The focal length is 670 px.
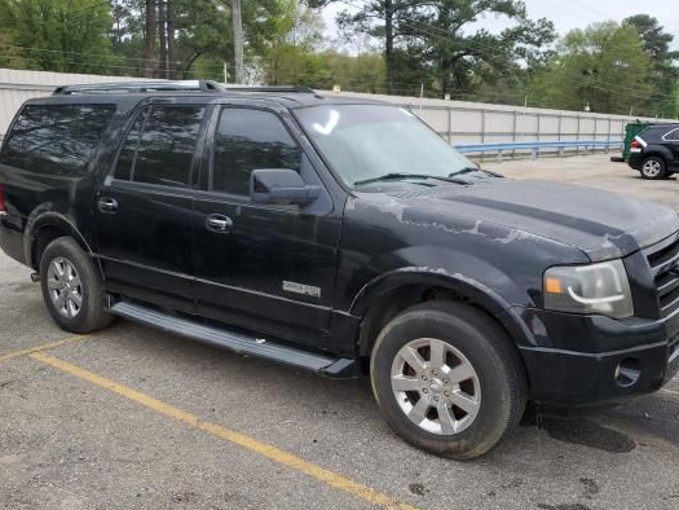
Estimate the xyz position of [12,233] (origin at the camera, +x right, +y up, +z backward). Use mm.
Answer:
(-2774, 179, -5801)

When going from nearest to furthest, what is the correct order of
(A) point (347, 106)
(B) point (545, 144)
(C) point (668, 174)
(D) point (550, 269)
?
(D) point (550, 269) < (A) point (347, 106) < (C) point (668, 174) < (B) point (545, 144)

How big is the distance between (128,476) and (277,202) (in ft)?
5.26

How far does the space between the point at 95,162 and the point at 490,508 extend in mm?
3694

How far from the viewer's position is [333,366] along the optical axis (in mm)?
3764

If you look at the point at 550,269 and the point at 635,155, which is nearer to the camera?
the point at 550,269

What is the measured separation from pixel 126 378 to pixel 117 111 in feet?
6.39

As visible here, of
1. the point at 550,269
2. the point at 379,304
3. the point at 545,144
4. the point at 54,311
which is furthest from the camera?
the point at 545,144

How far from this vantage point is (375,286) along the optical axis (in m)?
3.54

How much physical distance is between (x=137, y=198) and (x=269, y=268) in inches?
50.8

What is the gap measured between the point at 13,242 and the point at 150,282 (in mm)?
1844

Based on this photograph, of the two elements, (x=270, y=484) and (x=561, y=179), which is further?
(x=561, y=179)

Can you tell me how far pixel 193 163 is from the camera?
441 centimetres

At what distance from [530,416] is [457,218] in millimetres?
1415

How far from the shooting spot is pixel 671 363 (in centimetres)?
329

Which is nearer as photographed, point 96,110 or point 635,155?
point 96,110

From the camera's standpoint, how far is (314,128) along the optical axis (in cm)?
400

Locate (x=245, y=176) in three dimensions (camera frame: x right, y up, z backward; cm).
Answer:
(-58, 48, -415)

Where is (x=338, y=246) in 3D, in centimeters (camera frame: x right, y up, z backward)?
(-1, 4, -366)

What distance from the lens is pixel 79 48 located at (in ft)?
158

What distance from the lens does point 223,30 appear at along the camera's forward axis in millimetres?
42119

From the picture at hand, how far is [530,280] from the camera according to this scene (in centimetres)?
309

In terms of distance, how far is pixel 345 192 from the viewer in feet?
12.2
